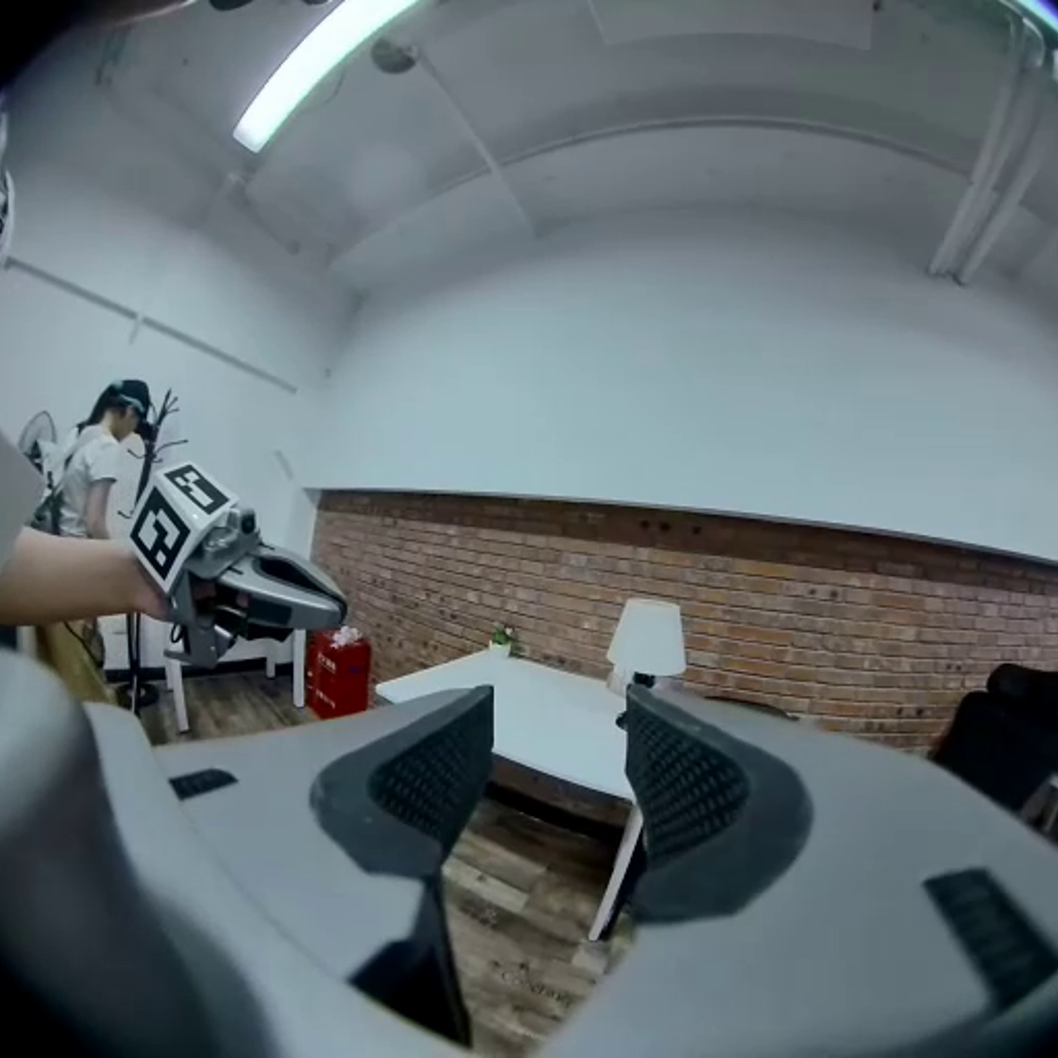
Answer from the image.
width of the lamp, in m? 0.194 m
how far away is the table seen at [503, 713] from the camera in this shot
Answer in m. 0.790 m
